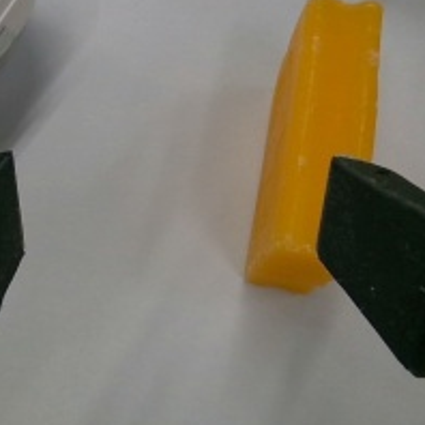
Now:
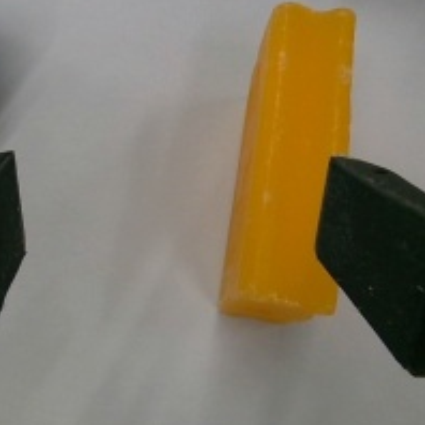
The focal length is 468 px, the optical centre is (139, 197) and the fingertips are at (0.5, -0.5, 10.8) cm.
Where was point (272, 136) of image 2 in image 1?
[307, 109]
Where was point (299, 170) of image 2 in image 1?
[331, 140]
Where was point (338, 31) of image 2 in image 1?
[366, 20]
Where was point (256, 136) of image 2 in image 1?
[291, 110]
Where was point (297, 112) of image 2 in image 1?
[329, 89]
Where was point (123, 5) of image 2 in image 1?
[160, 0]
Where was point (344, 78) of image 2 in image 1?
[372, 60]
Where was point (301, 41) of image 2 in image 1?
[333, 28]
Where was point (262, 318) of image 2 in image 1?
[288, 288]
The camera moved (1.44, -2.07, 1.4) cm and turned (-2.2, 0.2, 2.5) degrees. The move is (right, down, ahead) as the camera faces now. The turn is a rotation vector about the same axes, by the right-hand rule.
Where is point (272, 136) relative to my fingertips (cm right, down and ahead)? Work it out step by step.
In image 1: (307, 109)
Lens distortion: small
Corrected for the turn = (307, 109) rotated by (2.2, -0.2, -2.5) degrees = (302, 83)
Parallax in y = 83 − 136 = -53 px
Pixels from centre = 83 − 197 = -114 px
Depth = (focal length × move down − pixels from centre × move ahead) / parallax = (468 × (-2.07) − (-114) × 1.4) / (-53) = (-968.76 − (-159.6)) / (-53) = -809.16 / (-53) = 15.3 cm
Right of the camera = (x − centre x) × depth / focal length = (272 − 139) × 15.3 / 468 = 4.3 cm
Down from the camera = (y − centre y) × depth / focal length = (136 − 197) × 15.3 / 468 = -2.0 cm
Offset = (right, down, depth) − fingertips = (4.3, -2.0, 15.3) − (0.5, -0.5, 10.8) = (3.8, -1.5, 4.5) cm
Between the fingers? no
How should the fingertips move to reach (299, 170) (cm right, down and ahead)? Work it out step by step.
In image 1: (331, 140)
Lens distortion: small
Corrected for the turn = (331, 140) rotated by (2.2, -0.2, -2.5) degrees = (327, 113)
Parallax in y = 113 − 170 = -57 px
Pixels from centre = 113 − 197 = -84 px
Depth = (focal length × move down − pixels from centre × move ahead) / parallax = (468 × (-2.07) − (-84) × 1.4) / (-57) = (-968.76 − (-117.6)) / (-57) = -851.16 / (-57) = 14.9 cm
Right of the camera = (x − centre x) × depth / focal length = (299 − 139) × 14.9 / 468 = 5.1 cm
Down from the camera = (y − centre y) × depth / focal length = (170 − 197) × 14.9 / 468 = -0.9 cm
Offset = (right, down, depth) − fingertips = (5.1, -0.9, 14.9) − (0.5, -0.5, 10.8) = (4.6, -0.4, 4.1) cm
Between the fingers? no
